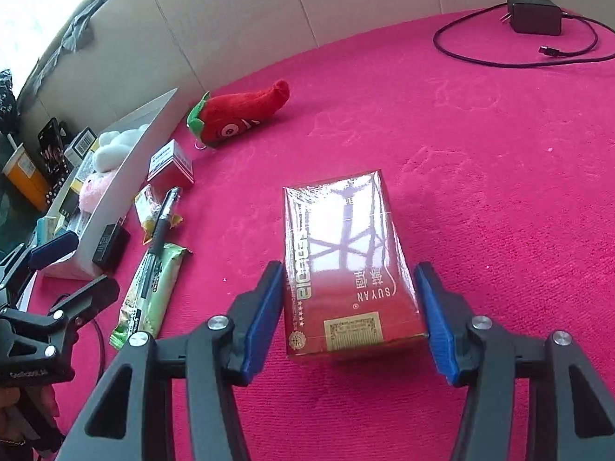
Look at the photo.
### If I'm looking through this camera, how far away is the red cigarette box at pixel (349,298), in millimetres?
99 mm.

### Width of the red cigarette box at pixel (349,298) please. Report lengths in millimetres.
46 mm.

